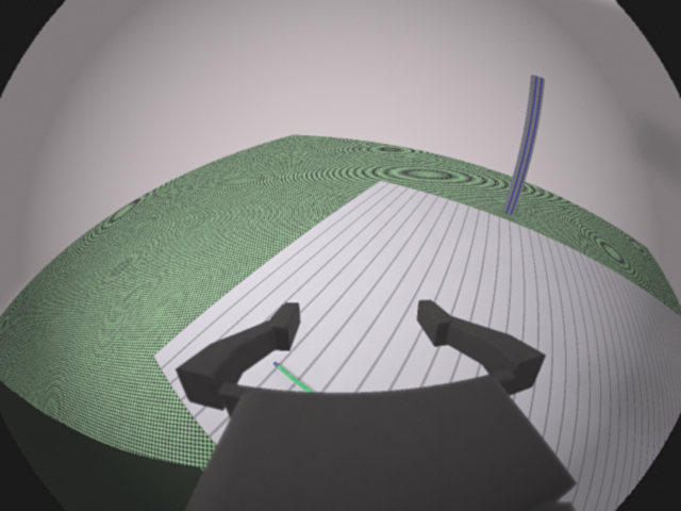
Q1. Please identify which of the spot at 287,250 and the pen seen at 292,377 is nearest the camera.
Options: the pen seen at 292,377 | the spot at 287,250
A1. the pen seen at 292,377

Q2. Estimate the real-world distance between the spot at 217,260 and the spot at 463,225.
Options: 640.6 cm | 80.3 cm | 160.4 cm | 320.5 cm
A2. 160.4 cm

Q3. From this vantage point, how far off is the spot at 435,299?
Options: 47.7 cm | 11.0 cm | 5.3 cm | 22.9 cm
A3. 47.7 cm

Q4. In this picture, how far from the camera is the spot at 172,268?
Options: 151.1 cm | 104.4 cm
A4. 151.1 cm

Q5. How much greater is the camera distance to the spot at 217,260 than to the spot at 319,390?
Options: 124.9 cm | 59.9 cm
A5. 124.9 cm

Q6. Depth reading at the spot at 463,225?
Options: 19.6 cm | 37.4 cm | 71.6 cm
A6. 71.6 cm

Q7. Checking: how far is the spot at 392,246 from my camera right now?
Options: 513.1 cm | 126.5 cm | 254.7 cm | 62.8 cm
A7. 62.8 cm

